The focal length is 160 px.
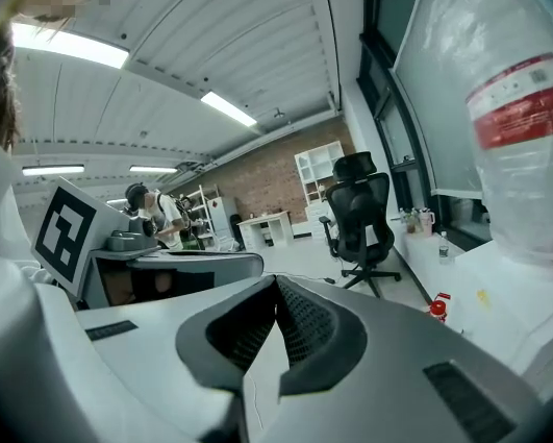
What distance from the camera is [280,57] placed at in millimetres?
1414

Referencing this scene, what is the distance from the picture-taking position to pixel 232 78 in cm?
161.7

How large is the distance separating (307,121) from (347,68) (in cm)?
147.2

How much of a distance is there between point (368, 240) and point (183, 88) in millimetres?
2619

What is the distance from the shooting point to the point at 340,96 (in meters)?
2.32

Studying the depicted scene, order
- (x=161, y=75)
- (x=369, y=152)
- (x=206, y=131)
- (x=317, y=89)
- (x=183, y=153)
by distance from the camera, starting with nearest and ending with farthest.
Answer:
(x=369, y=152), (x=161, y=75), (x=317, y=89), (x=206, y=131), (x=183, y=153)

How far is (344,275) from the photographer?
1676 millimetres

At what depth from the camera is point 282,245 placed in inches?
141.92

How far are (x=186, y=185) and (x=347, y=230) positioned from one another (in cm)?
524.7

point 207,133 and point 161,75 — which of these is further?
point 207,133

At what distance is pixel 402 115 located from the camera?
3.323 ft

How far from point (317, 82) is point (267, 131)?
1.66m

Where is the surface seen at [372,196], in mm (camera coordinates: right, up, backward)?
(701, 170, -1032)

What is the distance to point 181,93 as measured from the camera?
55.04 inches

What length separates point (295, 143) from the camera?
11.062 ft

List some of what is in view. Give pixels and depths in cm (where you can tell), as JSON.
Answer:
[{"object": "person", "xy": [149, 210], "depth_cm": 128.6}, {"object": "bottle", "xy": [518, 126]}]

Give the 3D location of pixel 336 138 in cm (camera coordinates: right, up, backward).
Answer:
(132.9, 180.0, -300.6)

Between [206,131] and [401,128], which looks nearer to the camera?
[401,128]
